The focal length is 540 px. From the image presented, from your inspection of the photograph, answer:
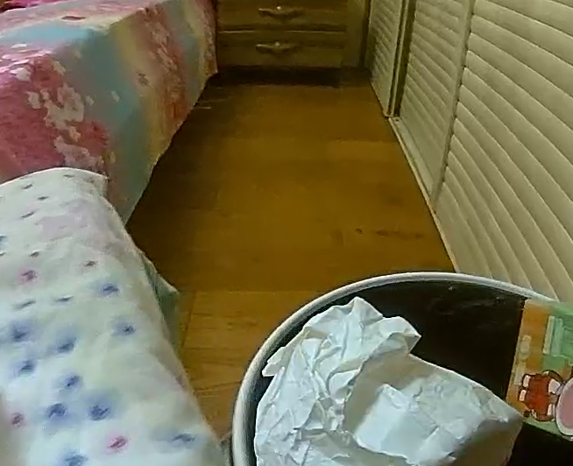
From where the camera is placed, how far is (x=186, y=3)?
1.673 metres

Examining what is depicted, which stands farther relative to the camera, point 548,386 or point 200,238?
point 200,238

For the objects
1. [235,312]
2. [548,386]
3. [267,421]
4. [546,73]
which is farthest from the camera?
[235,312]

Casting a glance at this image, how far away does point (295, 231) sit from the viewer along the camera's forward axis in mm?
1213

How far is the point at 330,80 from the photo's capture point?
7.447 feet

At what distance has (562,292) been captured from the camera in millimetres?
648

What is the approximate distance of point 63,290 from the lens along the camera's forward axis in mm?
225

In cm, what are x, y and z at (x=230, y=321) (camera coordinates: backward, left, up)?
(-95.1, 9.9, -15.6)

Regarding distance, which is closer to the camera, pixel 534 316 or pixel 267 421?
pixel 267 421

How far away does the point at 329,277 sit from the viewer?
1.070m

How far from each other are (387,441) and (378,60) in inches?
88.93

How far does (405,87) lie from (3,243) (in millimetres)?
1711

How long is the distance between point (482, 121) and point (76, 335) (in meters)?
0.955

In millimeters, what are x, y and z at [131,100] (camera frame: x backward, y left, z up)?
(-1034, 304, 277)

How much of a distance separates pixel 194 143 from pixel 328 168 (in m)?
0.433

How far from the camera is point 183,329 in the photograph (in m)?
0.933

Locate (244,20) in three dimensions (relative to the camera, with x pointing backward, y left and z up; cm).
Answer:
(-209.9, 17.9, 88.2)

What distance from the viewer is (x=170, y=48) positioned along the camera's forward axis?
138.9cm

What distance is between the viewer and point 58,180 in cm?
33.1

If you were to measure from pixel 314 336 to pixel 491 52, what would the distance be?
0.990 m

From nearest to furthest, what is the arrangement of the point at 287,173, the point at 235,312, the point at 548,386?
the point at 548,386, the point at 235,312, the point at 287,173

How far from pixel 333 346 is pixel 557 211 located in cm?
67.7

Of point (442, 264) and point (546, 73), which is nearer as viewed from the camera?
point (546, 73)
